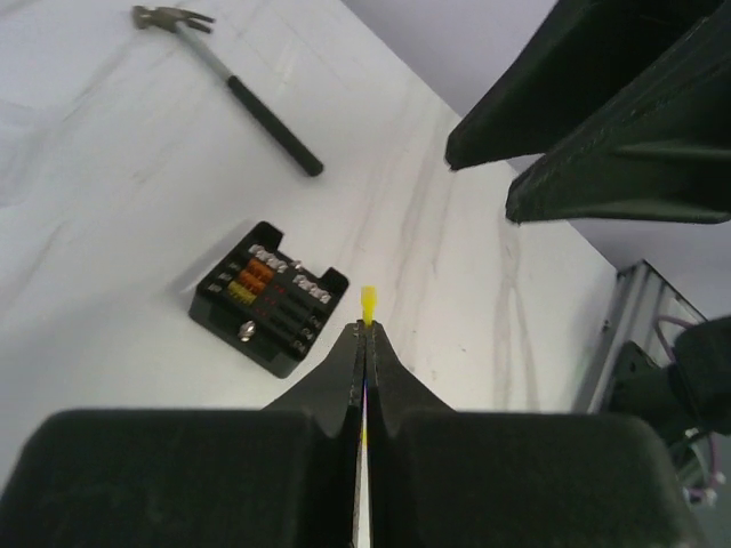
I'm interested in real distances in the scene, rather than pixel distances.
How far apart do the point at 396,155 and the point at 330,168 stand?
0.107 meters

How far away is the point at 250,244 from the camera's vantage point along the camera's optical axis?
334 millimetres

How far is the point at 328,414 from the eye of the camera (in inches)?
2.99

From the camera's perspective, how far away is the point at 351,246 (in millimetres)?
419

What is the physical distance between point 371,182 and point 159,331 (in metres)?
0.277

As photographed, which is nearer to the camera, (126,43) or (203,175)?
(203,175)

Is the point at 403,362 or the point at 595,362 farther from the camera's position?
the point at 595,362

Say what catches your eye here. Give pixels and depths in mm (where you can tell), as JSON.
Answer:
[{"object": "small yellow fuse", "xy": [368, 301]}, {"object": "fuse box", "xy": [268, 297], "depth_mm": 316}, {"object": "hammer", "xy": [229, 73], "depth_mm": 456}]

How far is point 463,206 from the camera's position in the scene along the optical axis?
0.543 meters

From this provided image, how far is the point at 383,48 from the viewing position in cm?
67.8

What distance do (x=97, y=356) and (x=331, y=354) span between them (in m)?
0.220

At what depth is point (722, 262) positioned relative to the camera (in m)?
0.634

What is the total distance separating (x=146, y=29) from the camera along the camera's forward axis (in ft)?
1.473

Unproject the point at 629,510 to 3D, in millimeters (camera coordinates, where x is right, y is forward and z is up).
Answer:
(18, 30, -16)

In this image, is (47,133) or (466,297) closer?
(47,133)

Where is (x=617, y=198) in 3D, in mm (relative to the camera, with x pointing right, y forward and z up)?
(87, 153, 27)

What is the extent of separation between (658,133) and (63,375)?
30.9 cm

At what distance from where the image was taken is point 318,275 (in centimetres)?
38.2
